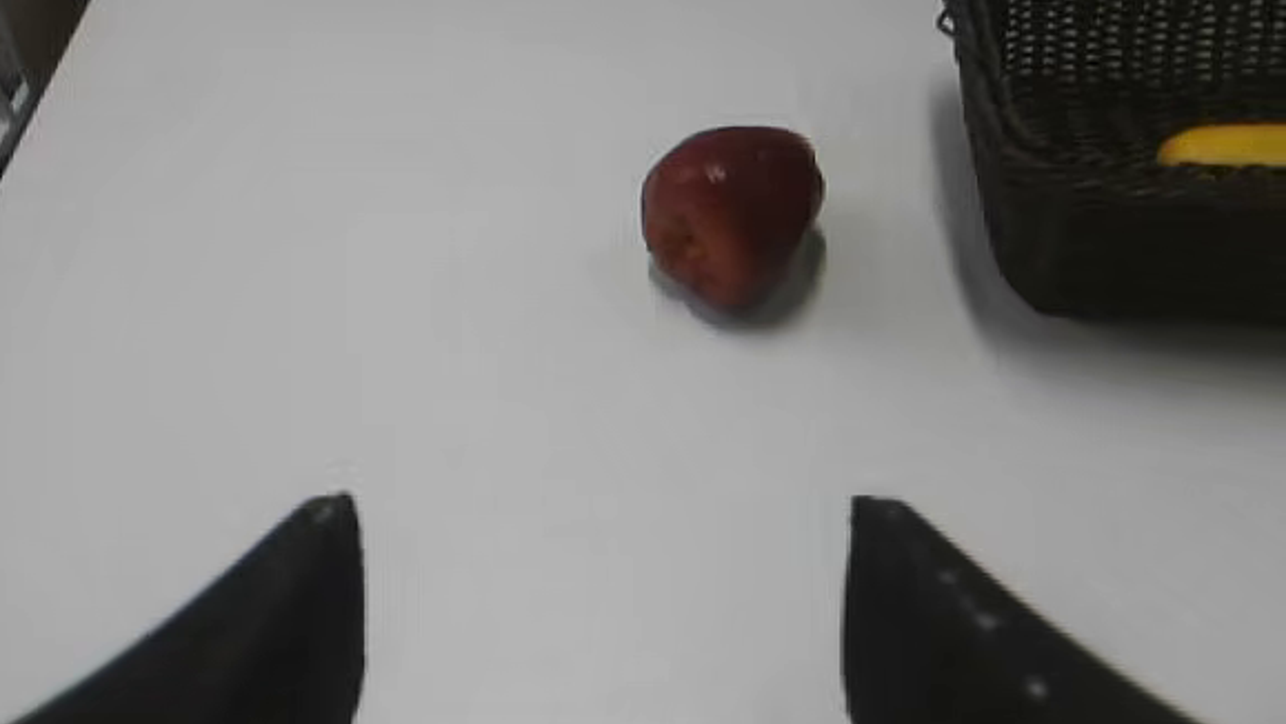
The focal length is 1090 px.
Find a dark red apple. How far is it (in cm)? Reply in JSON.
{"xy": [731, 214], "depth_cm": 42.6}
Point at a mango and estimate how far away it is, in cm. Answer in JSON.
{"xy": [1224, 147], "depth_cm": 46.0}
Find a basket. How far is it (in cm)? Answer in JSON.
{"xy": [1109, 229], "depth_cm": 40.5}
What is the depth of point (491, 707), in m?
0.36
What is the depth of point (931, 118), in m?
0.56
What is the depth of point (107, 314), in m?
0.50
